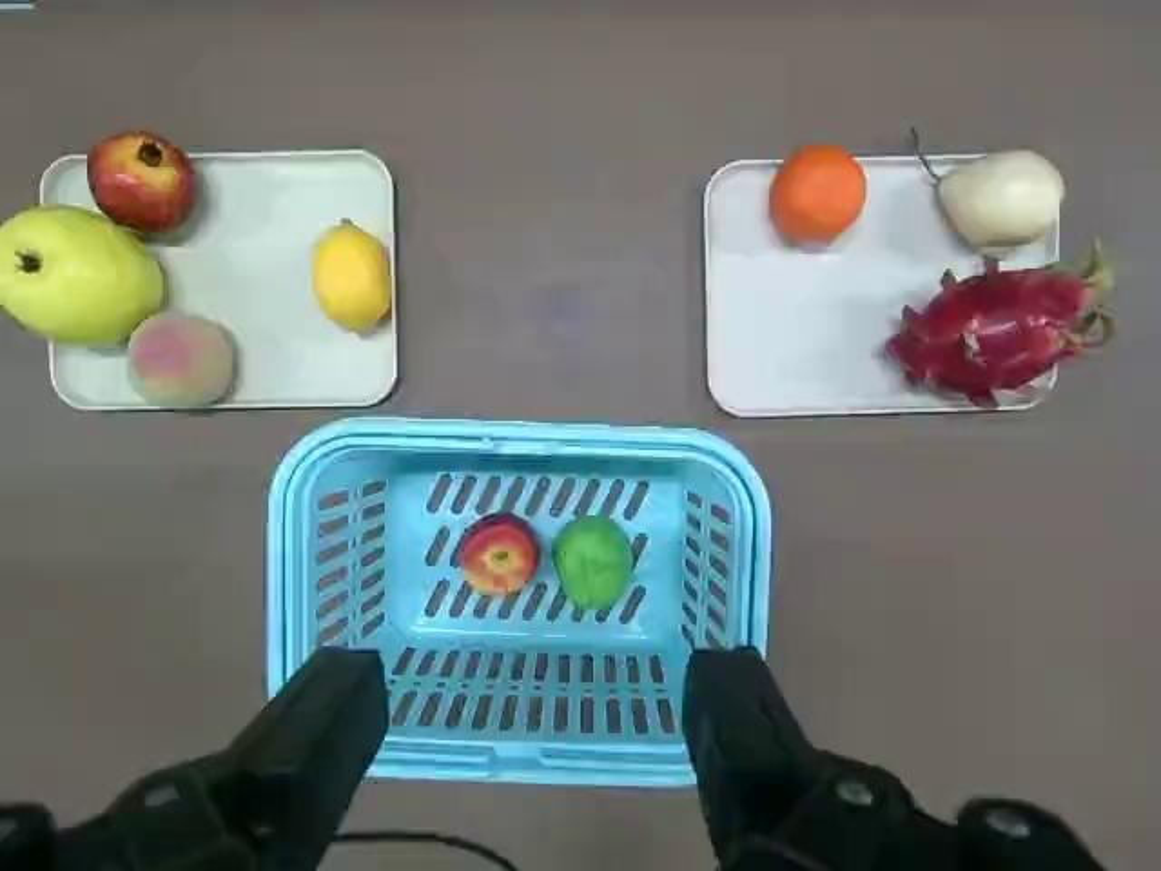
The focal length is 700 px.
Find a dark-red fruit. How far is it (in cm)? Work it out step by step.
Position in the image: (142, 178)
Edge pixels: (141, 131), (141, 231)
Size in pixels = 231 - 131 = 100 px
Real size: about 7.6 cm
Distance from the camera = focal length * real size / size in pixels = 700 * 7.6 / 100 = 53.2 cm
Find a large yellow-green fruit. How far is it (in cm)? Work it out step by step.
Position in the image: (69, 274)
Edge pixels: (85, 209), (85, 347)
Size in pixels = 347 - 209 = 138 px
Real size: about 10.9 cm
Distance from the camera = focal length * real size / size in pixels = 700 * 10.9 / 138 = 55.3 cm
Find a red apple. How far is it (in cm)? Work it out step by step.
Position in the image: (499, 552)
Edge pixels: (470, 585), (528, 527)
Size in pixels = sqrt((528 - 470)^2 + (585 - 527)^2) = 82 px
Real size: about 6.5 cm
Distance from the camera = focal length * real size / size in pixels = 700 * 6.5 / 82 = 55.5 cm
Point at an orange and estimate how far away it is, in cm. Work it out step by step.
Position in the image: (815, 189)
Edge pixels: (770, 197), (866, 197)
Size in pixels = 866 - 770 = 96 px
Real size: about 7.3 cm
Distance from the camera = focal length * real size / size in pixels = 700 * 7.3 / 96 = 53.2 cm
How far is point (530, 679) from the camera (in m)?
0.563
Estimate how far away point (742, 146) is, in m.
0.605
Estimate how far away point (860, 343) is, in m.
0.613
